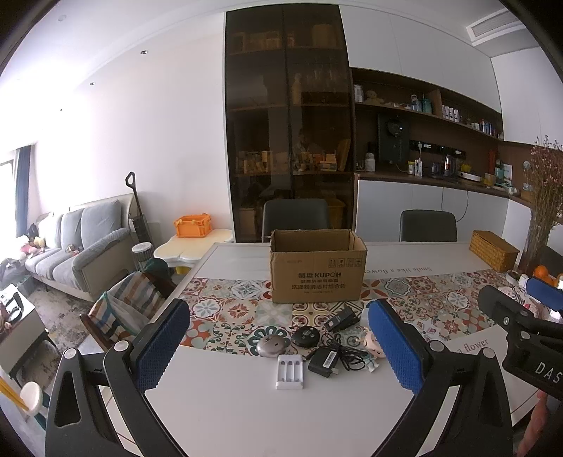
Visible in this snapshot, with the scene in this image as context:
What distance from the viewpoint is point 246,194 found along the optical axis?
1.483 m

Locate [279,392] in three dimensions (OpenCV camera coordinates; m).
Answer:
(0.000, 0.267, 0.307)

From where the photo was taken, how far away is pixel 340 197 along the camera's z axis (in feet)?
4.812

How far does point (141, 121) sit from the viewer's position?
1.603m

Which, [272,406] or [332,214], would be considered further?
[332,214]

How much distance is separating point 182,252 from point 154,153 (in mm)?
1083

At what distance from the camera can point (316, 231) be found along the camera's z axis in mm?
613

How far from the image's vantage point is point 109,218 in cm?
171.4

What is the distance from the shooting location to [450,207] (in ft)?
3.782

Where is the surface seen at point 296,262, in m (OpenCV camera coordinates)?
(0.039, 0.054, 0.491)

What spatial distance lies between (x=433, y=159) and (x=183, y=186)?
223.8 cm

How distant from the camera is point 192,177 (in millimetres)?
1770

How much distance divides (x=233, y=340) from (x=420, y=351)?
438 mm

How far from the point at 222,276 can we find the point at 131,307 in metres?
0.314

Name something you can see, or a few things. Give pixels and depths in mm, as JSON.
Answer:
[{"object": "black disc", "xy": [305, 336], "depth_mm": 403}, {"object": "white battery charger", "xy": [289, 372], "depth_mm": 344}, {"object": "open cardboard box", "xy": [317, 271], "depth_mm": 498}, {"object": "black adapter", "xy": [324, 362], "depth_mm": 336}]

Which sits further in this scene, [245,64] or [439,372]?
[245,64]

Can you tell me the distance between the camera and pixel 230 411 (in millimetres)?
269
